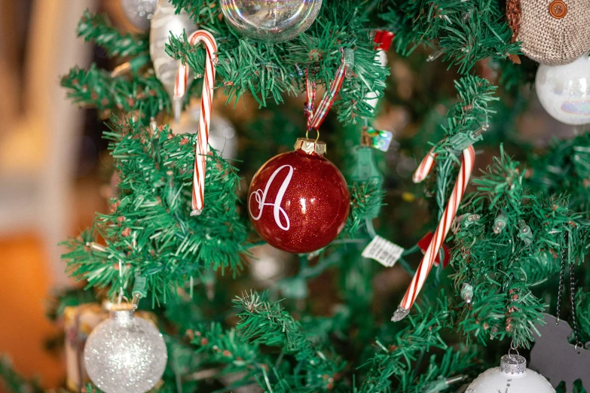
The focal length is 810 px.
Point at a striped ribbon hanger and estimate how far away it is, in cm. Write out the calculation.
Pixel: (326, 98)
Edges: (307, 130), (343, 50)
Apparent span = √((343 − 307)² + (130 − 50)²) = 88 px
Actual span ≈ 6.9 cm
Distance = focal length × actual span ÷ apparent span = 810 × 6.9 ÷ 88 = 63.5 cm
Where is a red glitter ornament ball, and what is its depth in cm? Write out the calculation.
Pixel: (299, 199)
Edges: (288, 251), (311, 139)
Apparent span = √((311 − 288)² + (251 − 139)²) = 114 px
Actual span ≈ 8.9 cm
Distance = focal length × actual span ÷ apparent span = 810 × 8.9 ÷ 114 = 63.2 cm
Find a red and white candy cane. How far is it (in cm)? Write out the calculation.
Pixel: (203, 114)
Edges: (198, 214), (201, 30)
Apparent span = √((201 − 198)² + (214 − 30)²) = 184 px
Actual span ≈ 14.4 cm
Distance = focal length × actual span ÷ apparent span = 810 × 14.4 ÷ 184 = 63.4 cm
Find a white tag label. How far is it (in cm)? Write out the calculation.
Pixel: (383, 251)
Edges: (365, 247), (401, 255)
Apparent span = √((401 − 365)² + (255 − 247)²) = 37 px
Actual span ≈ 3.2 cm
Distance = focal length × actual span ÷ apparent span = 810 × 3.2 ÷ 37 = 70.1 cm
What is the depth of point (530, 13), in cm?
60.9
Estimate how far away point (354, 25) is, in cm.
65.3
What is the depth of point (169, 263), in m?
0.677
